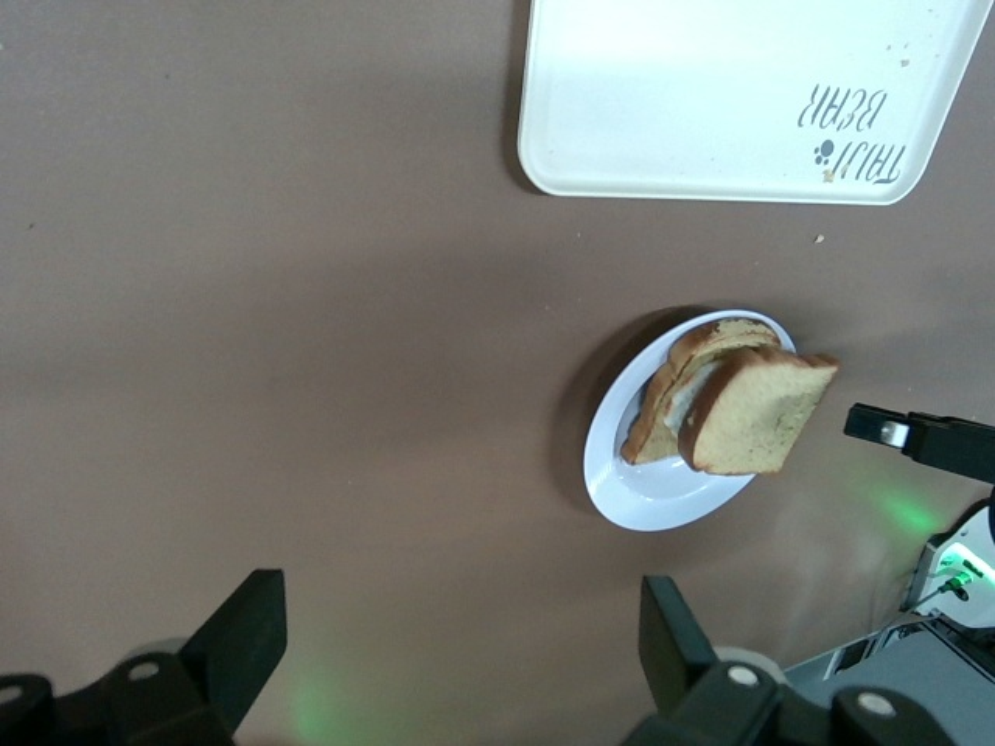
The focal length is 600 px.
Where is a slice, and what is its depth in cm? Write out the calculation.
Position in the image: (748, 415)
Edges: (715, 472), (785, 351)
Size in the image = sqrt((785 - 715)**2 + (472 - 351)**2) = 140 px
Real size ~ 11.0 cm
Depth = focal length * real size / size in the image = 600 * 11.0 / 140 = 47.1 cm
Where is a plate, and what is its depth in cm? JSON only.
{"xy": [678, 100], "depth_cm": 40.8}
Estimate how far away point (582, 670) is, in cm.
68.6
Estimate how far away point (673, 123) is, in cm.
41.4
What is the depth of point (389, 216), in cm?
37.5
